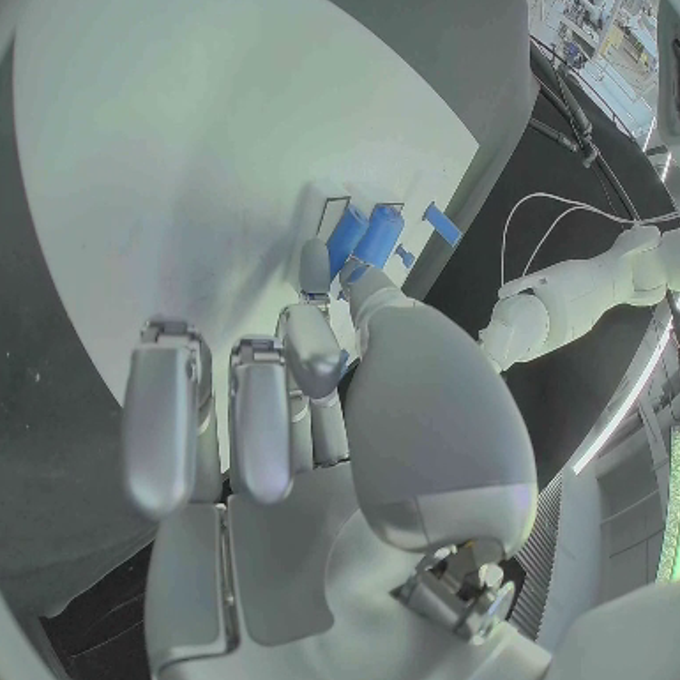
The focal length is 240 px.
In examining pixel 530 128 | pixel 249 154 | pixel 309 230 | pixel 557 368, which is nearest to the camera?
pixel 249 154

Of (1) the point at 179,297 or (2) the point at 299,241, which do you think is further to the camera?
(2) the point at 299,241

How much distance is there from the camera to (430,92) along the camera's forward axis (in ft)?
0.39

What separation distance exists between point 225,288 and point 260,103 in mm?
71

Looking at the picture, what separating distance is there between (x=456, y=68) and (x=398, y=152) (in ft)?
0.25

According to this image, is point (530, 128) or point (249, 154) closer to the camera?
point (249, 154)

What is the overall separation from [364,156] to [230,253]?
0.09m

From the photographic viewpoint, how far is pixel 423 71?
0.10 m

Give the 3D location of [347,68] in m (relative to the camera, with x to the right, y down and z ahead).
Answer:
(0.002, -0.092, 0.075)

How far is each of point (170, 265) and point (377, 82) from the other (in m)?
0.12

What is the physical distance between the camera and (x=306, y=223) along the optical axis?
0.12 m

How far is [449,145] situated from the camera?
18.4 cm

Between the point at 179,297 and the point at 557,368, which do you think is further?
the point at 557,368

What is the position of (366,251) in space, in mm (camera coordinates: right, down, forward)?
(17, -45, 148)

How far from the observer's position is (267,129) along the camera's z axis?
7.4cm

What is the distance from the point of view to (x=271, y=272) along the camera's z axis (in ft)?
0.43

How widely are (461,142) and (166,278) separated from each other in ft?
0.90

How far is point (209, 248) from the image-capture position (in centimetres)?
8.9

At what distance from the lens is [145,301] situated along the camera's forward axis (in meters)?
0.08

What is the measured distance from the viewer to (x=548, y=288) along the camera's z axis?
0.29 meters

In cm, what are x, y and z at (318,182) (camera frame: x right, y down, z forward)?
(-1.1, -6.4, 11.0)

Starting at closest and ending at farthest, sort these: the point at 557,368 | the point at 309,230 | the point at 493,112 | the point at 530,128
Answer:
the point at 309,230 < the point at 493,112 < the point at 530,128 < the point at 557,368

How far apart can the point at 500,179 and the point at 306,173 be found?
2.307 feet
